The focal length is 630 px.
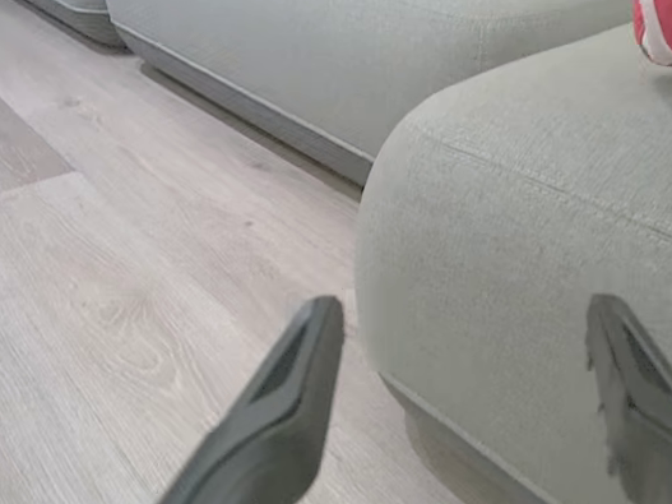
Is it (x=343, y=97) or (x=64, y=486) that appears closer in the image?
(x=64, y=486)

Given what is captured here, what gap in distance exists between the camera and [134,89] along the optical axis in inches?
59.39

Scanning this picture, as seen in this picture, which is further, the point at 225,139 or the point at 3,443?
the point at 225,139

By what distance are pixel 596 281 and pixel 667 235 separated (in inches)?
1.88

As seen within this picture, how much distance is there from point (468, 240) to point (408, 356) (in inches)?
5.29

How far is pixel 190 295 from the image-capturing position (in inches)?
33.89

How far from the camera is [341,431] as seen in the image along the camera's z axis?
648 mm

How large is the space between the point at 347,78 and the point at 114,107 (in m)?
0.717

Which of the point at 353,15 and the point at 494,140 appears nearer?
the point at 494,140

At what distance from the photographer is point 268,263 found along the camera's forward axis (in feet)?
2.973

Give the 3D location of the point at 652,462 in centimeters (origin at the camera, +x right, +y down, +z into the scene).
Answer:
(4.0, 2.7, 7.3)

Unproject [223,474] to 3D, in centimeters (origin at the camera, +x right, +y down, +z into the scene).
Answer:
(-1.3, 2.7, 8.1)

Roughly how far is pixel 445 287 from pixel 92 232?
2.318ft

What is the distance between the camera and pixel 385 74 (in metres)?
0.809

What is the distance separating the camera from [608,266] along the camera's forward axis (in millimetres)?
332

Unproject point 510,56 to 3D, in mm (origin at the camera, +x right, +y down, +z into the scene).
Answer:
(201, -231, 705)

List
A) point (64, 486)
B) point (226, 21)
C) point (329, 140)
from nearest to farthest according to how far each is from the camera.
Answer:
point (64, 486)
point (329, 140)
point (226, 21)

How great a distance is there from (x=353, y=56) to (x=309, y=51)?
107mm

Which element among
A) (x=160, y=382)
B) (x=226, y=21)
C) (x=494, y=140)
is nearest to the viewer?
(x=494, y=140)

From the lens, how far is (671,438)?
7.0 centimetres

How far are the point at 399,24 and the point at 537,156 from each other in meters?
0.450

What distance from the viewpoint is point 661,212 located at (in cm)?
32.5

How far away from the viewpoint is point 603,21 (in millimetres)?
770
